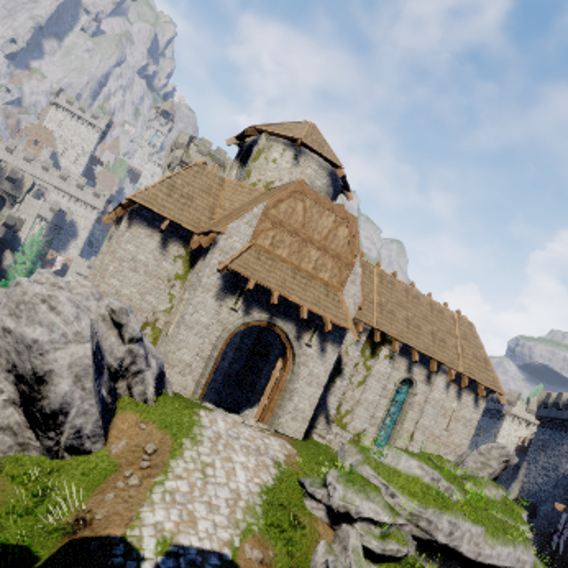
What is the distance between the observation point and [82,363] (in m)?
13.9

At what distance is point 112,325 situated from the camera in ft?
51.9

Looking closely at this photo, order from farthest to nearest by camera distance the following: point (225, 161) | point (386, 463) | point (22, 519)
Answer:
point (225, 161) > point (386, 463) > point (22, 519)

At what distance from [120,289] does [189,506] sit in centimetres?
1052

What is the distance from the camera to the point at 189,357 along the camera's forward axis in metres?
18.7

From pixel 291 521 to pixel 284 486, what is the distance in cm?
143

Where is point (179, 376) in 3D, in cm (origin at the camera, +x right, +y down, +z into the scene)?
(-375, 336, 1856)

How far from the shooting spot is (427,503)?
1585 centimetres

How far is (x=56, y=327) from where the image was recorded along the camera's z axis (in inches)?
536

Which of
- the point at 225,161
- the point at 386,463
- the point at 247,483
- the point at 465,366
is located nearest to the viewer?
the point at 247,483

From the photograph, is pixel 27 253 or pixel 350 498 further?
pixel 27 253

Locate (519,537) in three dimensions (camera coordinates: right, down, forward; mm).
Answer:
(8433, 9124, 18503)

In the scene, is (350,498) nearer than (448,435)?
Yes

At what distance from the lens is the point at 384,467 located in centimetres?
1704

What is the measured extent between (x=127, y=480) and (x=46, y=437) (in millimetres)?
3102

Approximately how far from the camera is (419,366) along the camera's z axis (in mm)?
26840

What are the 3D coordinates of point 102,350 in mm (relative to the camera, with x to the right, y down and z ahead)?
(-5313, 1972, 15113)

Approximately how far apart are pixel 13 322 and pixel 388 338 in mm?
17162

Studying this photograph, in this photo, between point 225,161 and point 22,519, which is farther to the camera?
point 225,161

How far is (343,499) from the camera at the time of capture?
1448 centimetres

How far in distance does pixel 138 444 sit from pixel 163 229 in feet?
28.9

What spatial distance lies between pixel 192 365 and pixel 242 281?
3.57 m

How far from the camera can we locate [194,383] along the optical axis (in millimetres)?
18849
